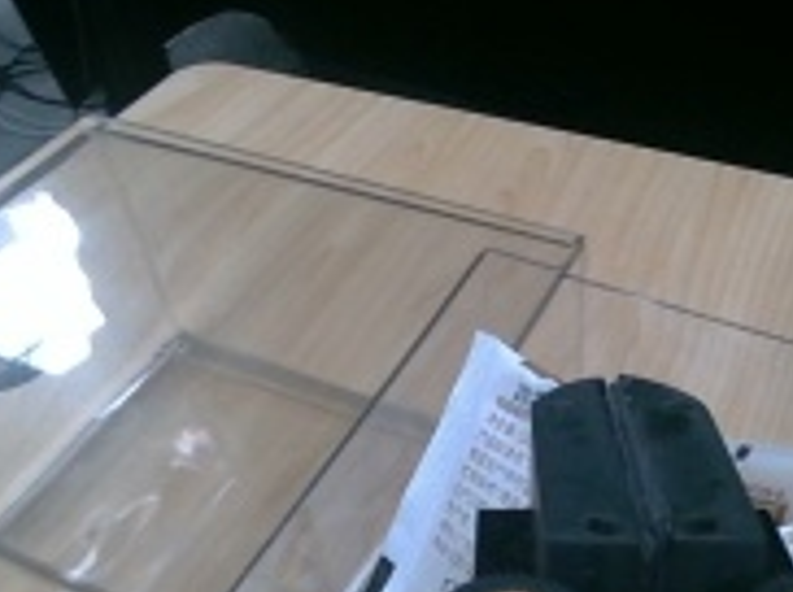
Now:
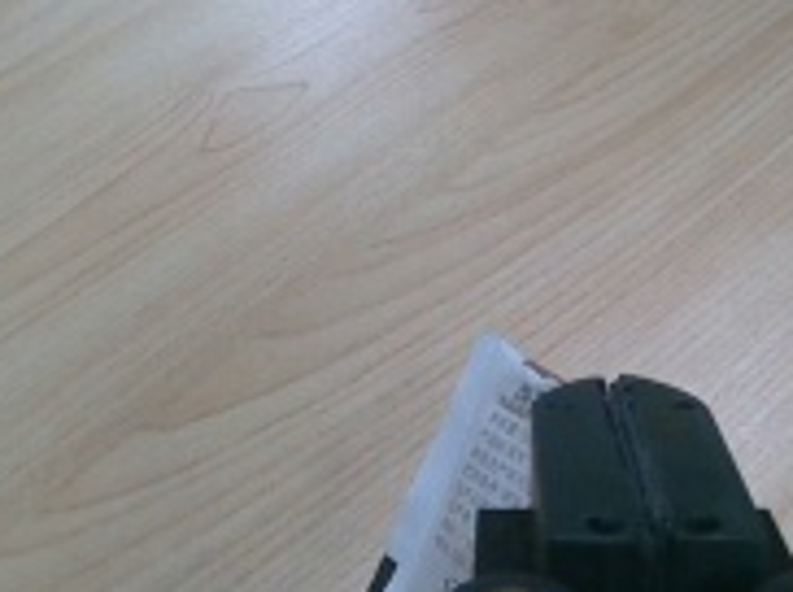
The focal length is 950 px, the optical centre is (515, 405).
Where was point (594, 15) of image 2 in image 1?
out of view
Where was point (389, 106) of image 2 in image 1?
out of view
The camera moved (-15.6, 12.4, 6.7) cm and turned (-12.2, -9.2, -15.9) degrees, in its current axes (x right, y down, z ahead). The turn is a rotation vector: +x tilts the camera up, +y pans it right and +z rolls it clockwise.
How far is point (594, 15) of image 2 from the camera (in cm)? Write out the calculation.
Same point in image 1: out of view, so can't triangulate
Depth ~ 24.6 cm
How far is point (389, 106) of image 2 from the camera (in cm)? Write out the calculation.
Same point in image 1: out of view, so can't triangulate
Depth ~ 22.9 cm
